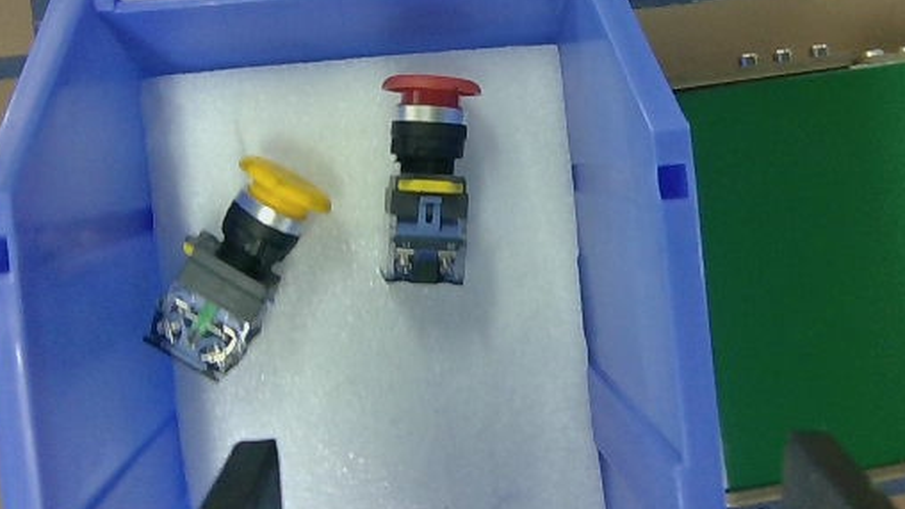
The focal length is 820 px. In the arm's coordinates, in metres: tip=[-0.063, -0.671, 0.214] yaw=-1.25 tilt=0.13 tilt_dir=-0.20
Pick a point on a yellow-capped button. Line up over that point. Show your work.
Yellow-capped button: pixel (284, 191)
Where the gripper would land: (465, 306)
Offset right in the picture ~ -0.067 m
Offset up in the picture ~ 0.048 m
Picture right, in the arm's axes = (cos(yaw), sin(yaw)) = (cos(-1.25), sin(-1.25)) = (0.315, -0.949)
Picture up, in the arm's axes = (-sin(yaw), cos(yaw)) = (0.949, 0.315)
Move = offset right * picture right + offset up * picture up = -0.067 * (0.315, -0.949) + 0.048 * (0.949, 0.315) = (0.024, 0.079) m
New position = tip + move = (-0.063, -0.671) + (0.024, 0.079) = (-0.039, -0.592) m
Length of the move = sqrt(0.024**2 + 0.079**2) = 0.083 m
Lined up before the move (within 0.02 m)? 0.083 >= 0.02, so no
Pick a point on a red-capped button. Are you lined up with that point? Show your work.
Red-capped button: pixel (423, 89)
Where the gripper would land: (465, 306)
Offset right in the picture ~ -0.016 m
Offset up in the picture ~ 0.085 m
Picture right, in the arm's axes = (cos(yaw), sin(yaw)) = (cos(-1.25), sin(-1.25)) = (0.315, -0.949)
Picture up, in the arm's axes = (-sin(yaw), cos(yaw)) = (0.949, 0.315)
Move = offset right * picture right + offset up * picture up = -0.016 * (0.315, -0.949) + 0.085 * (0.949, 0.315) = (0.076, 0.042) m
New position = tip + move = (-0.063, -0.671) + (0.076, 0.042) = (0.013, -0.629) m
Length of the move = sqrt(0.076**2 + 0.042**2) = 0.087 m
Lined up (within 0.02 m)? 0.087 >= 0.02, so no
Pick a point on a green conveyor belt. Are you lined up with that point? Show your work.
Green conveyor belt: pixel (861, 191)
Where the gripper would land: (465, 306)
Offset right in the picture ~ 0.146 m
Offset up in the picture ~ 0.045 m
Picture right, in the arm's axes = (cos(yaw), sin(yaw)) = (cos(-1.25), sin(-1.25)) = (0.315, -0.949)
Picture up, in the arm's axes = (-sin(yaw), cos(yaw)) = (0.949, 0.315)
Move = offset right * picture right + offset up * picture up = 0.146 * (0.315, -0.949) + 0.045 * (0.949, 0.315) = (0.089, -0.124) m
New position = tip + move = (-0.063, -0.671) + (0.089, -0.124) = (0.026, -0.795) m
Length of the move = sqrt(0.089**2 + (-0.124)**2) = 0.153 m
Lined up (within 0.02 m)? 0.153 >= 0.02, so no
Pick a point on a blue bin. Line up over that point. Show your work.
Blue bin: pixel (93, 486)
Where the gripper would land: (465, 306)
Offset right in the picture ~ -0.123 m
Offset up in the picture ~ -0.043 m
Picture right, in the arm's axes = (cos(yaw), sin(yaw)) = (cos(-1.25), sin(-1.25)) = (0.315, -0.949)
Picture up, in the arm's axes = (-sin(yaw), cos(yaw)) = (0.949, 0.315)
Move = offset right * picture right + offset up * picture up = -0.123 * (0.315, -0.949) + (-0.043) * (0.949, 0.315) = (-0.080, 0.103) m
New position = tip + move = (-0.063, -0.671) + (-0.080, 0.103) = (-0.143, -0.568) m
Length of the move = sqrt((-0.080)**2 + 0.103**2) = 0.130 m
Lined up before the move (within 0.02 m)? 0.130 >= 0.02, so no
